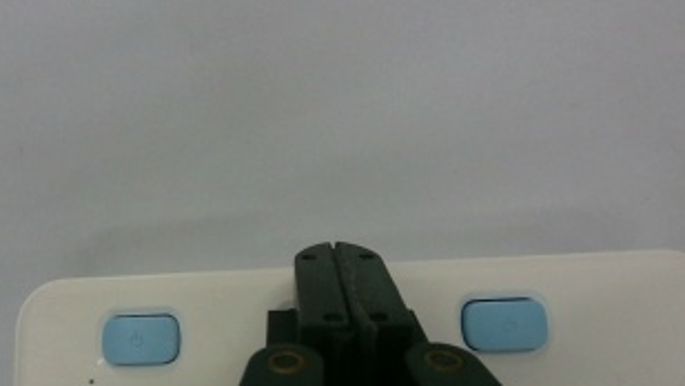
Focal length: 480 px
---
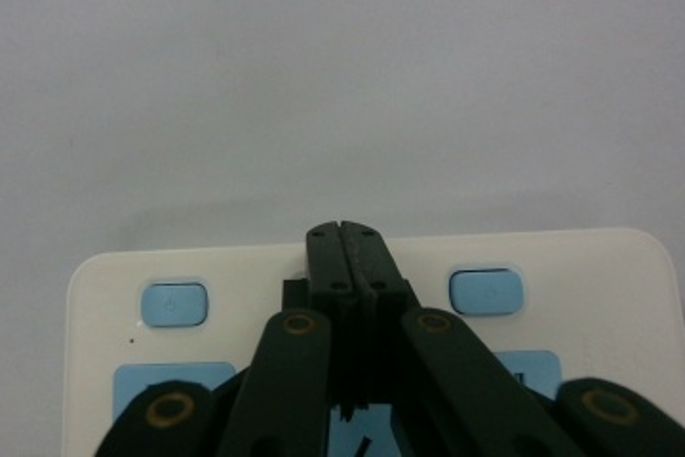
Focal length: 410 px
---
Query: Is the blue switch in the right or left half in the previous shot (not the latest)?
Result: right
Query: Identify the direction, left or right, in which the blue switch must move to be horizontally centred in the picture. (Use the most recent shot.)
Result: left
